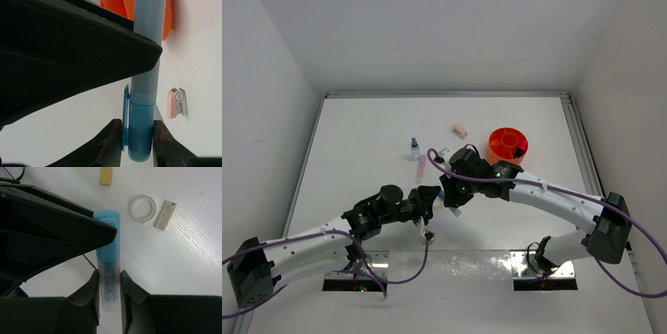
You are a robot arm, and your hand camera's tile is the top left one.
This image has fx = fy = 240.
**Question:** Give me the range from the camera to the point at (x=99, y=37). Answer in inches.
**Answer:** Approximately 4.0 in.

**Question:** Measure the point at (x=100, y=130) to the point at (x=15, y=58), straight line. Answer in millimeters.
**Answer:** About 684 mm.

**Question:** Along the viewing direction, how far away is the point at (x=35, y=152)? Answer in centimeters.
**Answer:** The depth is 74.8 cm.

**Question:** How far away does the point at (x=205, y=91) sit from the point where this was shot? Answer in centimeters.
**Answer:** It's about 39.2 cm away.

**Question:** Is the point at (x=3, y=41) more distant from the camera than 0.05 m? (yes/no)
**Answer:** Yes

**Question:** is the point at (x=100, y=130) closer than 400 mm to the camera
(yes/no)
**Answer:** No

